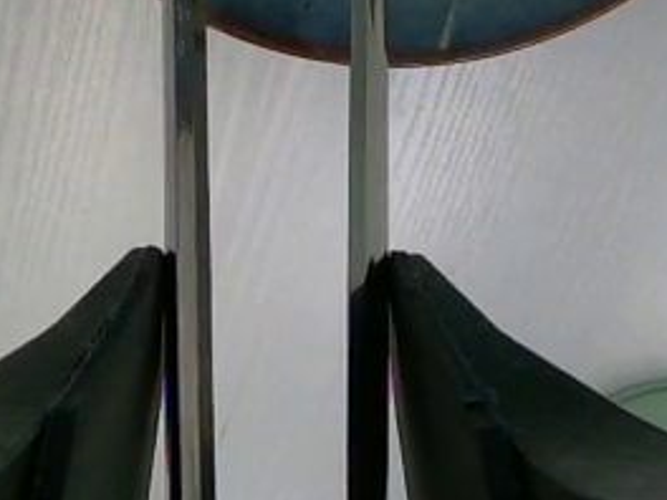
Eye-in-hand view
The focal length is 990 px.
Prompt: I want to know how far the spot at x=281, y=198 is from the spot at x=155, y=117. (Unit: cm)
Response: 4.5 cm

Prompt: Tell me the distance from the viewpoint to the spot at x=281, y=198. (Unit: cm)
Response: 29.6 cm

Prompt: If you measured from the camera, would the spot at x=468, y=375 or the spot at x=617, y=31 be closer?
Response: the spot at x=468, y=375

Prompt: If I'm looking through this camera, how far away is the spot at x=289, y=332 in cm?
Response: 31.4 cm

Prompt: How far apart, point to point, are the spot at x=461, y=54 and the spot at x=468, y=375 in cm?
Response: 16.3 cm

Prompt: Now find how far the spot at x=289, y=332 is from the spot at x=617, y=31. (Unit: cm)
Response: 13.4 cm

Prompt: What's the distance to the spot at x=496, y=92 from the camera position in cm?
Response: 28.4 cm

